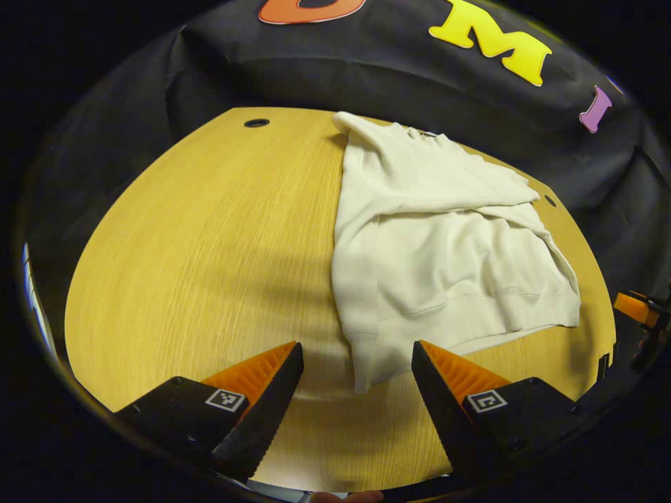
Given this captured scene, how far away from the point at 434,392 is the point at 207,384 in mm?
115

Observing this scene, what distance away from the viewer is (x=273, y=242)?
0.20 m

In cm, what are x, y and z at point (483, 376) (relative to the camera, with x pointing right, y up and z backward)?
(7.3, -7.4, -7.8)

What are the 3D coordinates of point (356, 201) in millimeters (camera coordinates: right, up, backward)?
(22, 62, -237)

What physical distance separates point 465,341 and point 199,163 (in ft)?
1.38

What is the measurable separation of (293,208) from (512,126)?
0.68 metres

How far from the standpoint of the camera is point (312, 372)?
0.458ft

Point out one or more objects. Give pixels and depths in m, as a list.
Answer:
- wooden worktop [197, 245]: 0.189 m
- garment [449, 245]: 0.215 m

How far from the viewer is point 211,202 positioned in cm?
22.4

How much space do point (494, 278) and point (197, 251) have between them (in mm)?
306

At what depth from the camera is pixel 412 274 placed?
7.57 inches

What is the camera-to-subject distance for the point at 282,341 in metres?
0.15

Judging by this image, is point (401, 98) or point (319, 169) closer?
point (319, 169)

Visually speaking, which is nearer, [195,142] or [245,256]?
[245,256]

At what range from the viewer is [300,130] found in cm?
35.7

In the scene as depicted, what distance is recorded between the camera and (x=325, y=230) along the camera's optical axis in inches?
8.57

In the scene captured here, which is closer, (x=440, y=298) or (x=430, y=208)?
(x=440, y=298)

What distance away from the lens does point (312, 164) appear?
286 mm
